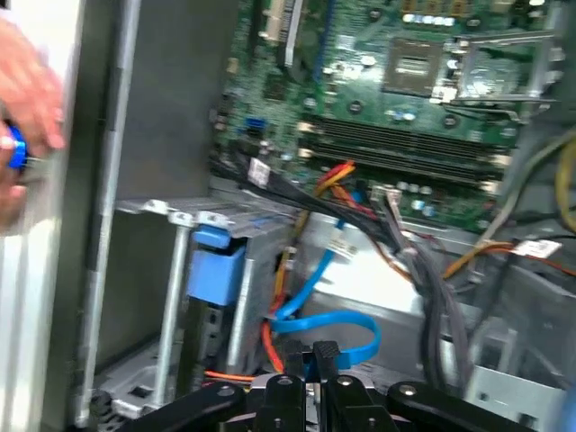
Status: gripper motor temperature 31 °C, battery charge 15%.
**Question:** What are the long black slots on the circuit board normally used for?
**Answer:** Holding memory modules

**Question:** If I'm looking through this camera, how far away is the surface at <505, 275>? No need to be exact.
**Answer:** Around 22 cm.

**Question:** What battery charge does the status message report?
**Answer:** 15%

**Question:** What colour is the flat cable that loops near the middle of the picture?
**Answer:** The flat looped cable is bright blue.

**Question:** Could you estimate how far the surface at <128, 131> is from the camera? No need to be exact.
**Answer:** Around 21 cm.

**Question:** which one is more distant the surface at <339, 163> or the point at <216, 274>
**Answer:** The surface at <339, 163>.

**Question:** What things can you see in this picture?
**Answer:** An open computer case with a circuit board, memory slots, bundles of cables, a black gripper and part of someone's hand.

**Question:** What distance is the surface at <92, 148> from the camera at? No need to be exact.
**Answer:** Around 18 cm.

